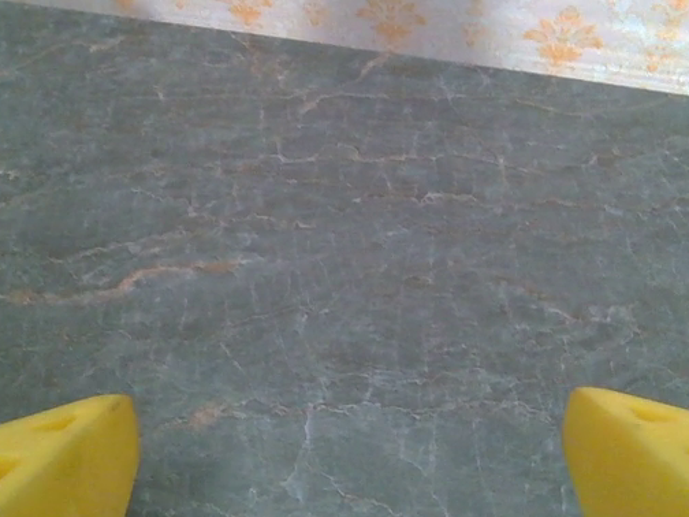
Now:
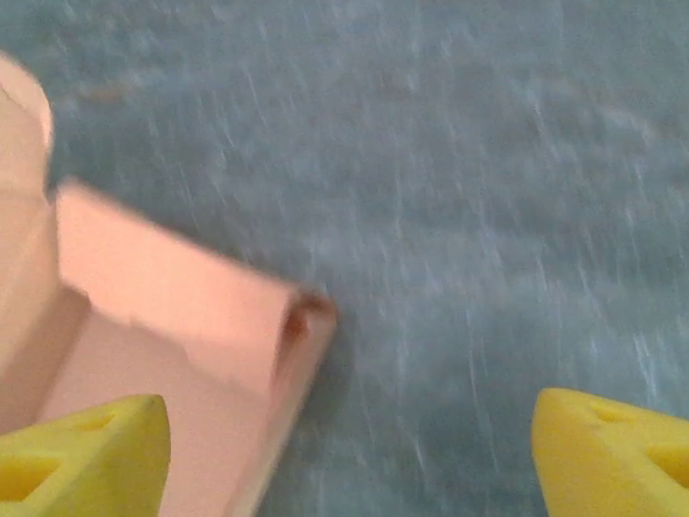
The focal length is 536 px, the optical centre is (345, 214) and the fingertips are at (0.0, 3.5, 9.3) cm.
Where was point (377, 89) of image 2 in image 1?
[409, 281]
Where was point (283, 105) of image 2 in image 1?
[348, 287]
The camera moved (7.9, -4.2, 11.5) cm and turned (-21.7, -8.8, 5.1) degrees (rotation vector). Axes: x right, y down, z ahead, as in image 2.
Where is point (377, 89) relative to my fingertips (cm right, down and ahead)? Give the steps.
Same point in image 1: (409, 281)
Lens distortion: small
Without the rotation = (409, 281) rotated by (21.7, 8.8, -5.1) degrees = (495, 63)
Parallax in x = 495 - 377 = 118 px
Pixels from centre = 495 - 345 = 150 px
Depth = (focal length × move right - pixels from centre × move ahead) / parallax = (536 × 7.9 - 150 × 11.5) / 118 = (4234.4 - 1725) / 118 = 2509.4 / 118 = 21.3 cm
Right of the camera = (x - centre x) × depth / focal length = (377 - 345) × 21.3 / 536 = 1.3 cm
Down from the camera = (y - centre y) × depth / focal length = (89 - 214) × 21.3 / 536 = -5.0 cm
From the fingertips = (right, down, depth) - fingertips = (1.3, -5.0, 21.3) - (0.0, 3.5, 9.3) = (1.3, -8.5, 12.0) cm
Between the fingers? no
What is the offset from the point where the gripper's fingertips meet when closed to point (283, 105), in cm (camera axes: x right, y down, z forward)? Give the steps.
Same point in image 1: (348, 287)
Lens distortion: small
Without the rotation = (348, 287) rotated by (21.7, 8.8, -5.1) degrees = (430, 76)
Parallax in x = 430 - 283 = 147 px
Pixels from centre = 430 - 345 = 85 px
Depth = (focal length × move right - pixels from centre × move ahead) / parallax = (536 × 7.9 - 85 × 11.5) / 147 = (4234.4 - 977.5) / 147 = 3256.9 / 147 = 22.2 cm
Right of the camera = (x - centre x) × depth / focal length = (283 - 345) × 22.2 / 536 = -2.6 cm
Down from the camera = (y - centre y) × depth / focal length = (105 - 214) × 22.2 / 536 = -4.5 cm
From the fingertips = (right, down, depth) - fingertips = (-2.6, -4.5, 22.2) - (0.0, 3.5, 9.3) = (-2.6, -8.0, 12.9) cm
Between the fingers? no
